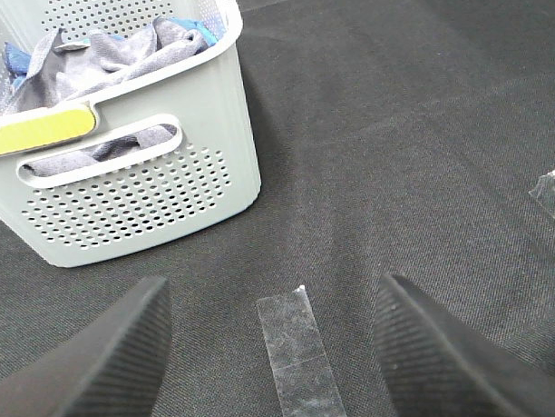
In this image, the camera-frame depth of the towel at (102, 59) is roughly fifty-one centimetres.
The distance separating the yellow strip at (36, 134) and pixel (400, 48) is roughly forty-seven centimetres.
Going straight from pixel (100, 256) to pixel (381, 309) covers thirty-seven centimetres.
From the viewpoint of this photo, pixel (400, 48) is fifty-nine centimetres away.
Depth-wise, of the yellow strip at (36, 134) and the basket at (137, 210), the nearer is the yellow strip.
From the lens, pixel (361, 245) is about forty-one centimetres away.
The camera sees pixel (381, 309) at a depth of twelve centimetres.
